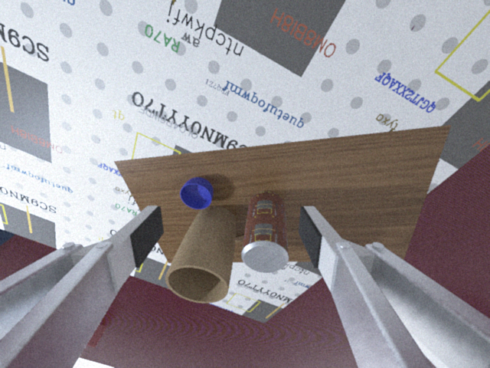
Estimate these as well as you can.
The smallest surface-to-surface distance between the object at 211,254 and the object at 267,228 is 3cm.
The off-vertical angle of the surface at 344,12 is 90°.
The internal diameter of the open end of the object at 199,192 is 5cm.
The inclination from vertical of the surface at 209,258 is 1°.
